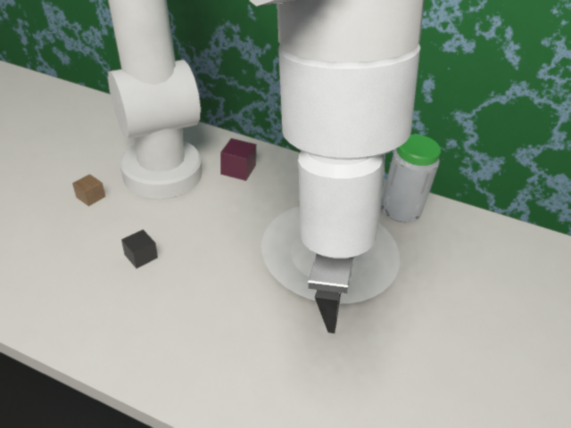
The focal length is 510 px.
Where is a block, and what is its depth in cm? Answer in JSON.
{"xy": [238, 159], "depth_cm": 79.5}
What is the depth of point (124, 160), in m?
0.780
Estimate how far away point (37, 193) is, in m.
0.762
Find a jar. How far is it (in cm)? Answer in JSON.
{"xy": [410, 178], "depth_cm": 71.1}
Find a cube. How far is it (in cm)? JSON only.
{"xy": [88, 190], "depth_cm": 73.3}
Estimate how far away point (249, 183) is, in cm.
81.7
